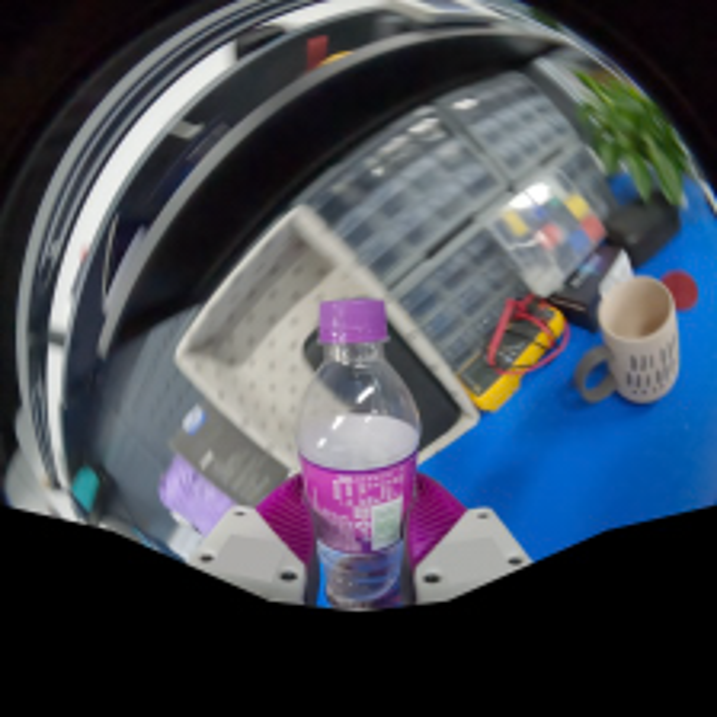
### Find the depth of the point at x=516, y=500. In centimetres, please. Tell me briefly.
Relative to the camera, the point at x=516, y=500 sits at a depth of 21.9 centimetres.

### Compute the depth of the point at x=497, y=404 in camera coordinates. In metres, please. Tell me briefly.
The z-distance from the camera to the point at x=497, y=404 is 0.332 metres.

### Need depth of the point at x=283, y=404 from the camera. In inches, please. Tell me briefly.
From the viewpoint of this photo, the point at x=283, y=404 is 16.5 inches away.

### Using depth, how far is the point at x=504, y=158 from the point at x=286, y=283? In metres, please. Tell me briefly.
Straight-line distance, the point at x=504, y=158 to the point at x=286, y=283: 0.388 metres.

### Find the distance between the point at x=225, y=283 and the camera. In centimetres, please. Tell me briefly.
From where the picture was taken, the point at x=225, y=283 is about 28.1 centimetres away.

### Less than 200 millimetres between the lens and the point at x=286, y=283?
no

